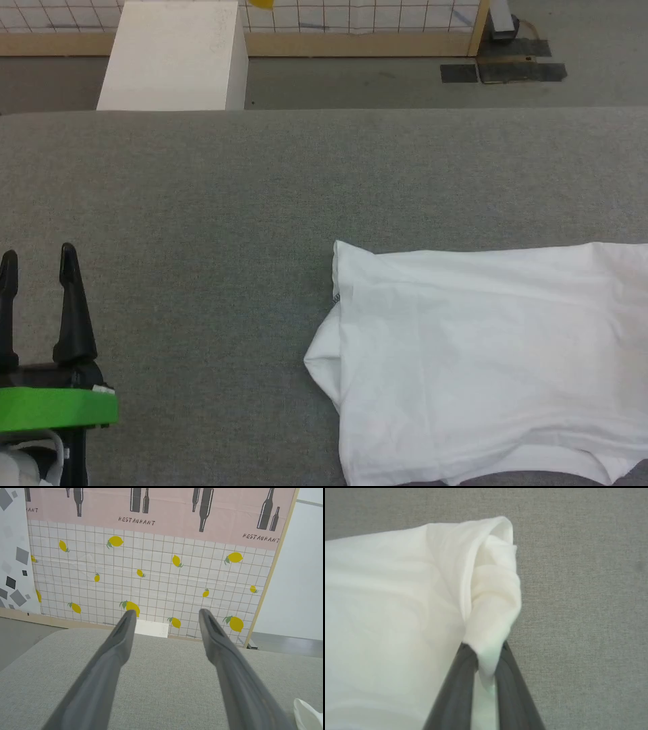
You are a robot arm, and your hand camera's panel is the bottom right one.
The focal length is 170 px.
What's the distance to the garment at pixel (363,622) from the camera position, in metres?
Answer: 0.157 m.
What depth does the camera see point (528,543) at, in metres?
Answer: 0.162 m.
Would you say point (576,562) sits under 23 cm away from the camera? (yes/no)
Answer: Yes.
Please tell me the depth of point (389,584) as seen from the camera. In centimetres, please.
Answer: 15.8 cm.
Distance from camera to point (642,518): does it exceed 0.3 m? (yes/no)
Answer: No.
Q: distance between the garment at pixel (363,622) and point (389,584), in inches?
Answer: 1.8 in.
